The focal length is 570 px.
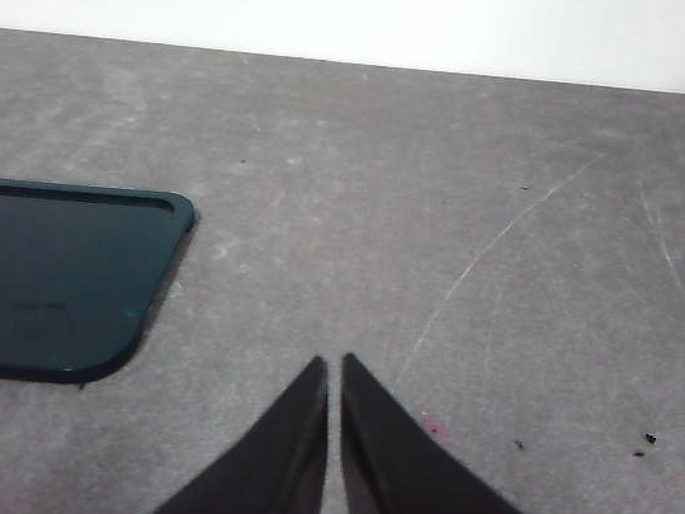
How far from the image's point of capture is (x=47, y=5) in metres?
0.65

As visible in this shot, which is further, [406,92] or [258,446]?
[406,92]

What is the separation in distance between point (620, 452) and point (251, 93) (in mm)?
458

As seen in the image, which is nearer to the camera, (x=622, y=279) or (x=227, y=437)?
(x=227, y=437)

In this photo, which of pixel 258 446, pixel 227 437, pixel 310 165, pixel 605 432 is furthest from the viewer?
pixel 310 165

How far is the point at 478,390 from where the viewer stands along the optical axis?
0.28m

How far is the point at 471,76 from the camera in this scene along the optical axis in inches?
26.95

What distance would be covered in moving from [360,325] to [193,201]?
0.16 meters

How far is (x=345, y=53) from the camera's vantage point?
26.59 inches

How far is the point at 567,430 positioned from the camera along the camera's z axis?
0.865 ft

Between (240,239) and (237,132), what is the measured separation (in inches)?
6.50

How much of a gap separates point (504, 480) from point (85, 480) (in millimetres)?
165

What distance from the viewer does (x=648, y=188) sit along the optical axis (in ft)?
1.56

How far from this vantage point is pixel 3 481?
217 millimetres

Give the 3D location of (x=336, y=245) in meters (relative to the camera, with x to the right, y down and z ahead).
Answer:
(-0.004, -0.007, 0.367)

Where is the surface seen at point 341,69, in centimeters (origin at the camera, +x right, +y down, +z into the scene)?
(-0.1, -22.0, 66.4)

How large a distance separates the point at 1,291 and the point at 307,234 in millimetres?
175

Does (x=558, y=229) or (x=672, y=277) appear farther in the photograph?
(x=558, y=229)

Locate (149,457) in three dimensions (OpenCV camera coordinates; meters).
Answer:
(-0.077, 0.080, 0.231)

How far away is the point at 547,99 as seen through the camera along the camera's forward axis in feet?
2.09

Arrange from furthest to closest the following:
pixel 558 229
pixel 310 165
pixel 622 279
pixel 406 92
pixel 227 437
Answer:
1. pixel 406 92
2. pixel 310 165
3. pixel 558 229
4. pixel 622 279
5. pixel 227 437

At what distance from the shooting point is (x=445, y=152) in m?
0.50

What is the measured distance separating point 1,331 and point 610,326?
31.8 cm
